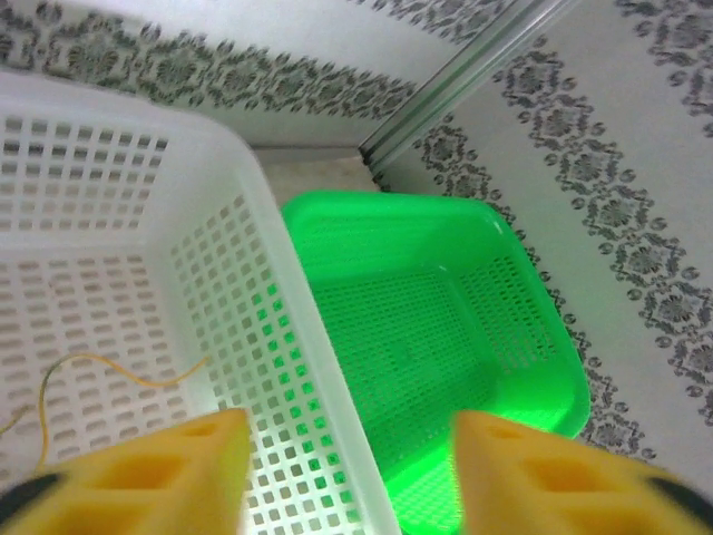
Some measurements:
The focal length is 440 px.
How far off is pixel 699,136 from whoever took this picture, in mm?
421

Give the depth of pixel 622,39 relative to the camera. (Unit: mm)
440

Need the closer of pixel 579,196 and pixel 208,178 to the camera.
pixel 208,178

how far away is pixel 489,406 from the camera in this shot
(Unit: mm)
509

